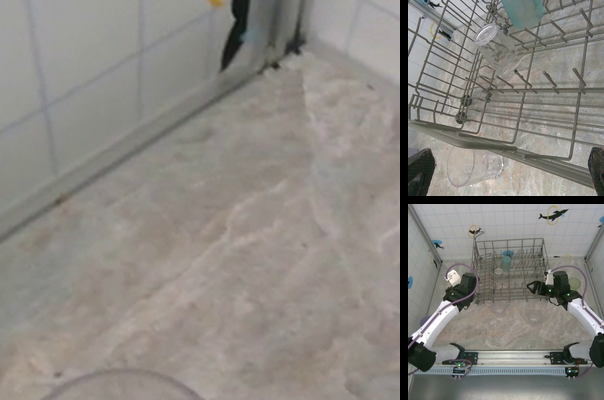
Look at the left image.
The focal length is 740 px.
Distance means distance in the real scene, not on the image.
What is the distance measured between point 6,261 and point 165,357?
11.4cm

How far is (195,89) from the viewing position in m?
0.637

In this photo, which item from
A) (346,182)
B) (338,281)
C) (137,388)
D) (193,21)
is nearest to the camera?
(137,388)

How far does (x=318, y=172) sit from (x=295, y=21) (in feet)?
0.582

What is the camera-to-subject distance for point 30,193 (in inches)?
21.60

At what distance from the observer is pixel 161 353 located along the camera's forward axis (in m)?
0.410

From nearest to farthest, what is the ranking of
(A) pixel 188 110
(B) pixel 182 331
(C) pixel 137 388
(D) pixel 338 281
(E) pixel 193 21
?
(C) pixel 137 388, (B) pixel 182 331, (D) pixel 338 281, (E) pixel 193 21, (A) pixel 188 110

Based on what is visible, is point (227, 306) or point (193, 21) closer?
point (227, 306)

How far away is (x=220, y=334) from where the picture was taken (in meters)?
0.420

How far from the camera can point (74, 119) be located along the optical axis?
0.540 metres

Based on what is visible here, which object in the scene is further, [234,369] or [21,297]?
[21,297]

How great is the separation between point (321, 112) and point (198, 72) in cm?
12.0

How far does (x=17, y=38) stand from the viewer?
18.20 inches

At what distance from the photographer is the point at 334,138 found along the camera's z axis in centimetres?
54.0

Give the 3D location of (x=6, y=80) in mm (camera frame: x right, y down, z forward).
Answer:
(-116, -71, 474)

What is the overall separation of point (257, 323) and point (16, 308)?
137 millimetres

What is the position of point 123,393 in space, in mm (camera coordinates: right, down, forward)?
(-40, 101, 386)

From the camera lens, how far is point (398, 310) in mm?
436

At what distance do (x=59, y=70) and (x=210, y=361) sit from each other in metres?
0.219

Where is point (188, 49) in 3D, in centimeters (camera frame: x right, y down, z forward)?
(-0.8, -11.6, 59.6)

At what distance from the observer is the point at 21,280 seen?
44.1 cm

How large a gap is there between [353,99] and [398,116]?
0.123 ft

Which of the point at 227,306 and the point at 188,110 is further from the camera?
the point at 188,110
